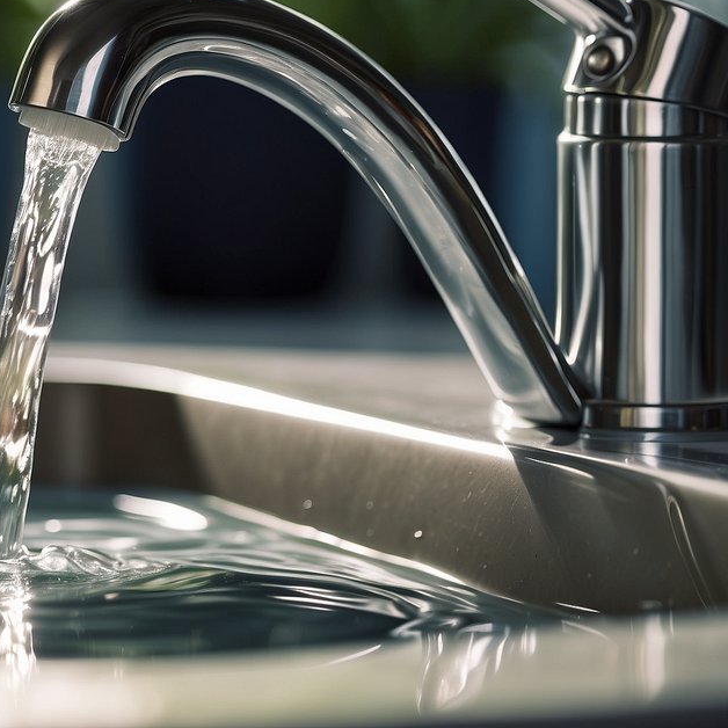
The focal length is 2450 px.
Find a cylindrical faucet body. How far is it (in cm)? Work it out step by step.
Pixel: (657, 264)
Opposite edges: (635, 99), (677, 430)
Apparent span = √((677 - 635)² + (430 - 99)²) = 334 px
Real span ≈ 9.1 cm
Depth = focal length × real span / apparent span = 2450 × 9.1 / 334 = 66.8 cm
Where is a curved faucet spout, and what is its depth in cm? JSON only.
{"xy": [348, 115], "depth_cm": 64.1}
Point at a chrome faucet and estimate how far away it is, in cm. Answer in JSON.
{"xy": [612, 175], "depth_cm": 66.5}
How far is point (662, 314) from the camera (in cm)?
66.3
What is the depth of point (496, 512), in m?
0.658
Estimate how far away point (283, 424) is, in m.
0.750
